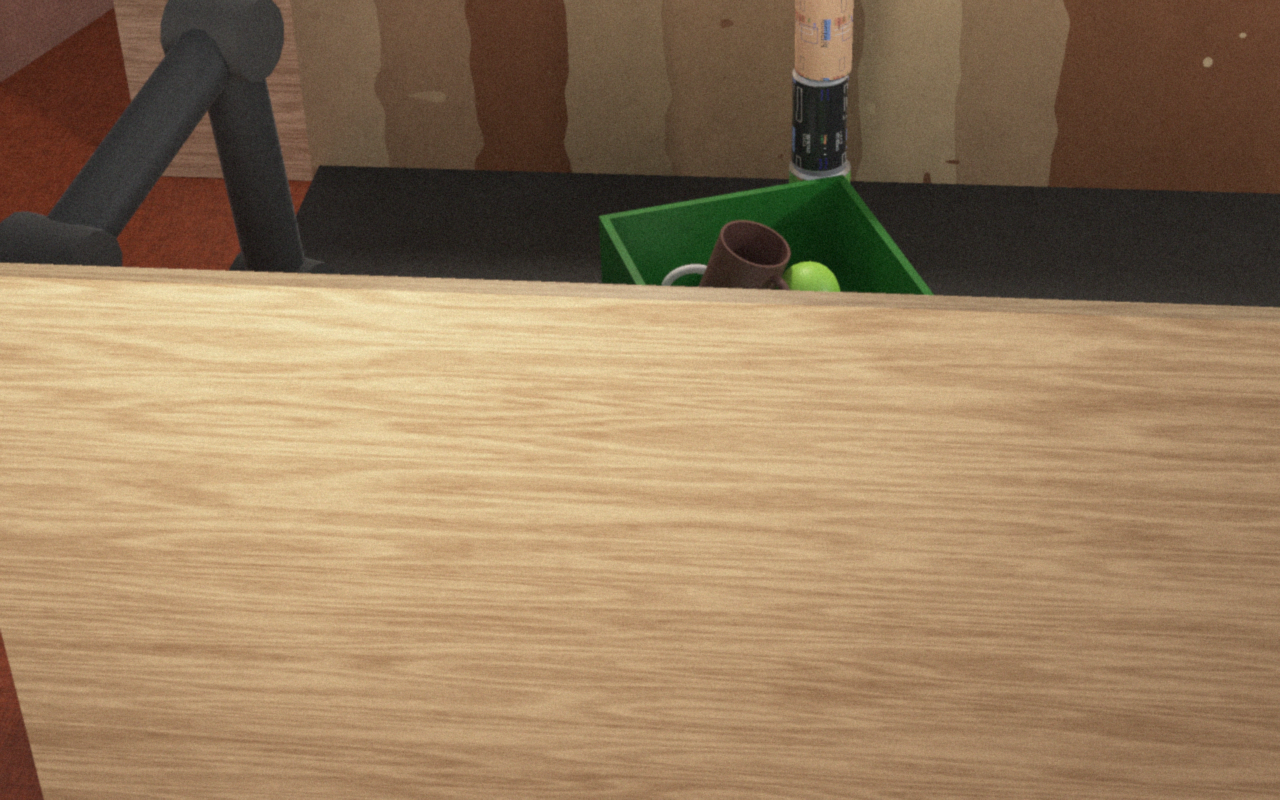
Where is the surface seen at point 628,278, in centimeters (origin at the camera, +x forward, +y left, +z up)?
(247.5, 1.3, 13.5)

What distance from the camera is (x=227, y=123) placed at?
2.13 meters

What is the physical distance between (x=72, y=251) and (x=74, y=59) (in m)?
3.12

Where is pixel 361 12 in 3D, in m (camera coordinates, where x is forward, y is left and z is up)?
(2.797, 0.351, 0.488)

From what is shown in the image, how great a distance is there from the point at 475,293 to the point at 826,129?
1018 millimetres

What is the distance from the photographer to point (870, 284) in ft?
8.46

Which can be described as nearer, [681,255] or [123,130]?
[123,130]

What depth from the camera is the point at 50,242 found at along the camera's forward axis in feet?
6.30

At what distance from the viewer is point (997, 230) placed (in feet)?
9.01

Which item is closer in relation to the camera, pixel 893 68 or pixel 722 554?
pixel 722 554

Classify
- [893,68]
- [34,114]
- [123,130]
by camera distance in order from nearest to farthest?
[123,130], [893,68], [34,114]

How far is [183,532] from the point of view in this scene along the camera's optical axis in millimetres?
1859

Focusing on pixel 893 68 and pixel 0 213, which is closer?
pixel 893 68

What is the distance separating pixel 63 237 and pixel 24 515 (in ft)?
0.80

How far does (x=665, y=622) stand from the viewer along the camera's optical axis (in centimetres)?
185.7

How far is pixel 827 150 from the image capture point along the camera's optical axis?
2633 mm

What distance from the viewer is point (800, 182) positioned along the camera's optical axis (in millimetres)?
2617

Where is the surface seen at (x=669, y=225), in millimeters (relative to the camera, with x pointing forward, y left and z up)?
(2589, -34, 203)

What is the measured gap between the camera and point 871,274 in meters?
2.57

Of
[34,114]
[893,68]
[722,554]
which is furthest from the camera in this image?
[34,114]

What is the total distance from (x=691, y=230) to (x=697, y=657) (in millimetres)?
837

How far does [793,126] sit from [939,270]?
0.814ft

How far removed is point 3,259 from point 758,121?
3.809 feet
